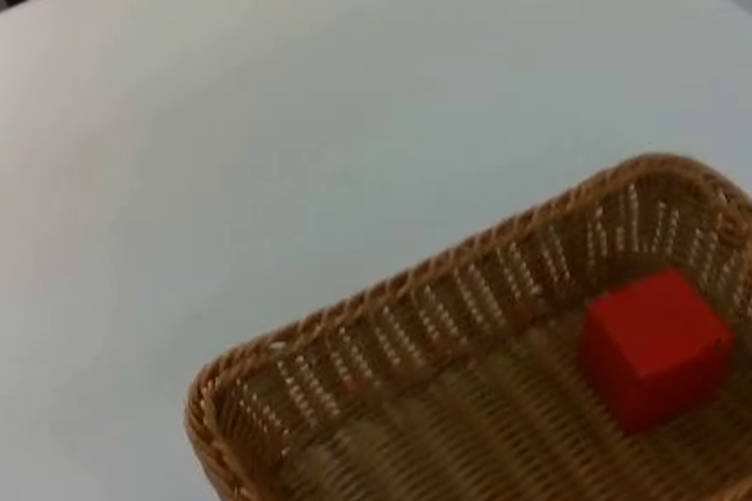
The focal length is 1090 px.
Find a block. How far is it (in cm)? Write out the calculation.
Pixel: (655, 349)
Edges: (589, 380), (719, 315)
Size in pixels = √((719 - 589)² + (380 - 315)²) = 145 px
Real size ≈ 7.0 cm
Distance = focal length × real size / size in pixels = 1090 × 7.0 / 145 = 52.6 cm
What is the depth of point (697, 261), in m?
0.570
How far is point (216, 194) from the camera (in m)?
0.651
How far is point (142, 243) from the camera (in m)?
0.630
